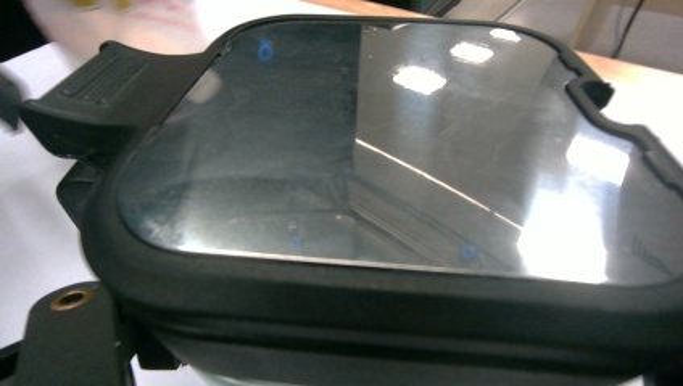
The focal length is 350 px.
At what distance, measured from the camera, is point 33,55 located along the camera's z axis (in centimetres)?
39.3

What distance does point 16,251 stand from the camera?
0.713ft

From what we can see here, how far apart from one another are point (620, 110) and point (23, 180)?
447mm

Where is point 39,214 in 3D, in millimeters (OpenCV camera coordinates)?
(-204, 15, 235)

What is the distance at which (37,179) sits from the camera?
0.258 metres

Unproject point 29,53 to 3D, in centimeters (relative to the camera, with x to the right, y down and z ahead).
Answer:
(-35.6, -15.9, 39.9)

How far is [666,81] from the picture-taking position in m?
0.280

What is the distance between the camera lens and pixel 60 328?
61mm

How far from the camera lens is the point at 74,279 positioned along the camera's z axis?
201 mm

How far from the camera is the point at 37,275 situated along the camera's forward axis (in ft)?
0.672

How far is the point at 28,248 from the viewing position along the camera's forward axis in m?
0.218

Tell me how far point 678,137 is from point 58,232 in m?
0.415

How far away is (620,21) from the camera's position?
1107 mm

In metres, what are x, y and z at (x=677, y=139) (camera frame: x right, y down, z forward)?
(0.225, -0.036, 0.233)
